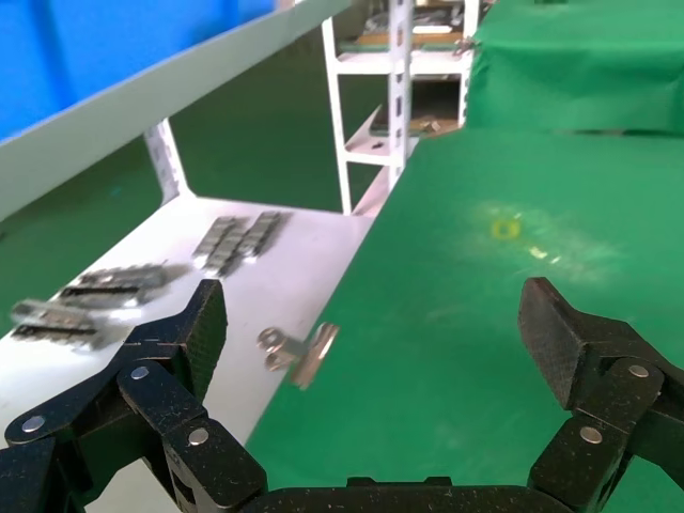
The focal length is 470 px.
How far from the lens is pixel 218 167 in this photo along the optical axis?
2.339 meters

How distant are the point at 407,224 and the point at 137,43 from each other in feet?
1.266

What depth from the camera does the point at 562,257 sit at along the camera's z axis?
1.613ft

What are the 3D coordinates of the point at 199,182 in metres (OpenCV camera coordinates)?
(-0.689, -0.358, 2.242)

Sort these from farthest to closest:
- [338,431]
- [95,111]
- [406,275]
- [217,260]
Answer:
[217,260] → [406,275] → [338,431] → [95,111]

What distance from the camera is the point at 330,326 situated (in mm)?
436

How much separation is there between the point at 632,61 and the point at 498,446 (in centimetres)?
107.4

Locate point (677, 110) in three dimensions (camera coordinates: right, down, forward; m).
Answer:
(0.779, -0.339, 1.081)

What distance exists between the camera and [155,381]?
10.3 centimetres

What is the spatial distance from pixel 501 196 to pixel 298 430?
39.0 cm

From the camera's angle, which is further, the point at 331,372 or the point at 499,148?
the point at 499,148

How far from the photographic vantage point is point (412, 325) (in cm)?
43.2

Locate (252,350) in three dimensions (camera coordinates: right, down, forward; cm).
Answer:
(-10.7, 11.2, 55.5)

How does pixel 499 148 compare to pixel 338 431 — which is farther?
pixel 499 148

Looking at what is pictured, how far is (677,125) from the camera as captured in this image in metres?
1.089

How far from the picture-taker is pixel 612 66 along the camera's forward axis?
107.5 cm

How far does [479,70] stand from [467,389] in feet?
3.279

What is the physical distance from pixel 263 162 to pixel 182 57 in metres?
2.144

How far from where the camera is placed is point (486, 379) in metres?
0.380

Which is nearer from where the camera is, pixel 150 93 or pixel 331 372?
pixel 150 93

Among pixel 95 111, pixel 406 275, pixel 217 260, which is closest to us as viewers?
pixel 95 111

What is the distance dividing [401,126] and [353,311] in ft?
0.992

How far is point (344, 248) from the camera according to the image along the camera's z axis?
2.315ft
